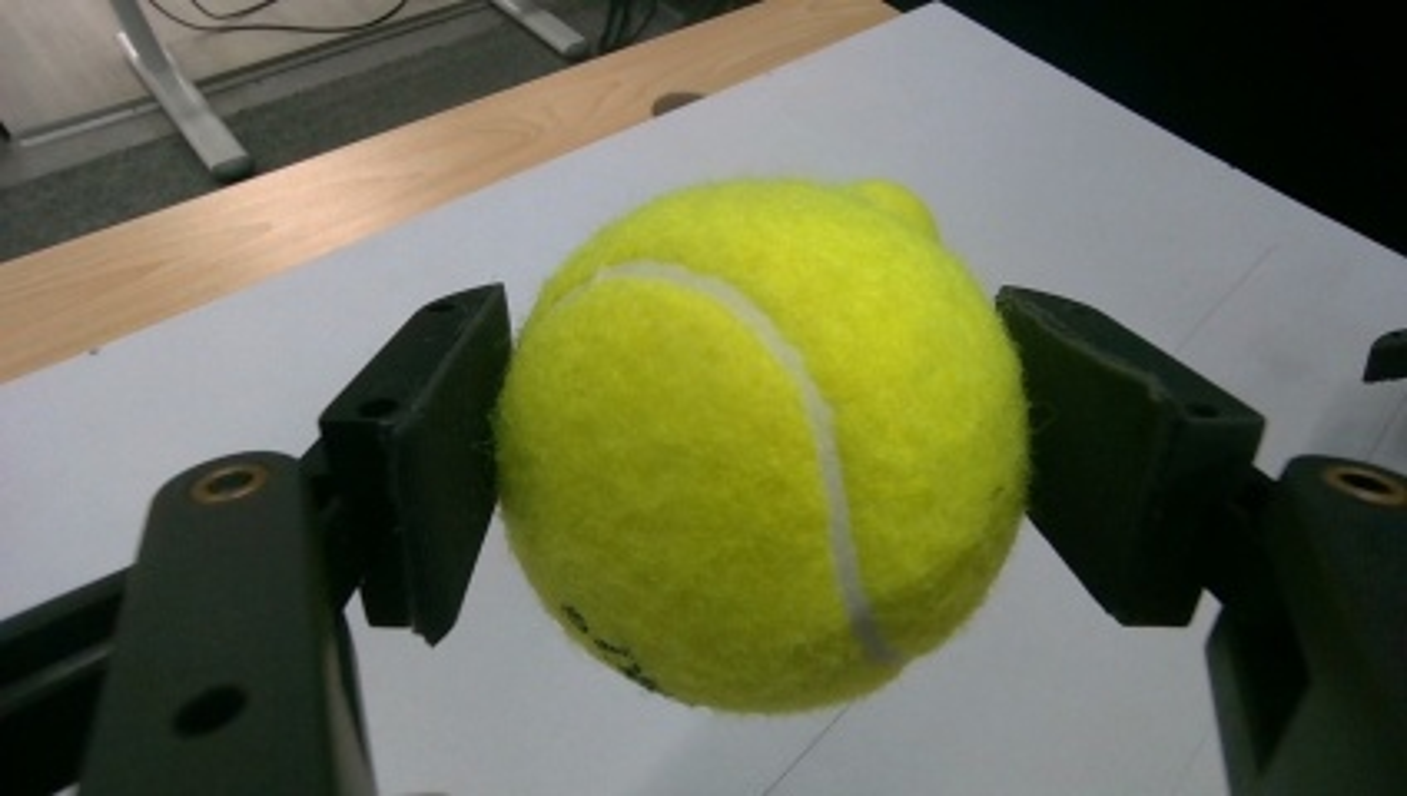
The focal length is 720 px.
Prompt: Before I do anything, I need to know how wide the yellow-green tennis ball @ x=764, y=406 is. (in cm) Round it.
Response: 7 centimetres

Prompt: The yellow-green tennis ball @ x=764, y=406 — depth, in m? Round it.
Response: 0.07 metres

